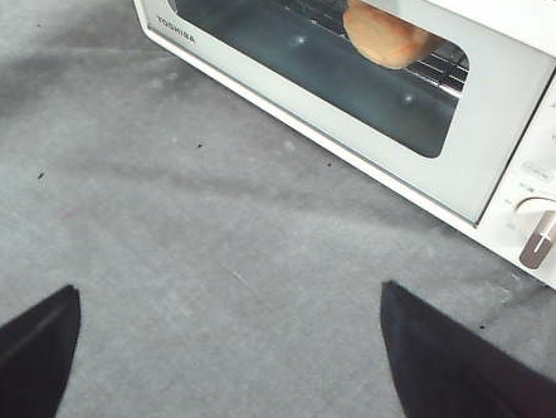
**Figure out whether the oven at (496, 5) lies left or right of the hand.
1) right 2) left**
1

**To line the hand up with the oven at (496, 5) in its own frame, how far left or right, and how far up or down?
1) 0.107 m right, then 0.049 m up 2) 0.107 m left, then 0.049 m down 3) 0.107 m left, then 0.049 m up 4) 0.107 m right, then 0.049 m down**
1

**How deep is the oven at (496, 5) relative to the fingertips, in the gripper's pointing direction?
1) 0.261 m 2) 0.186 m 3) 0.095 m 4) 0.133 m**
4

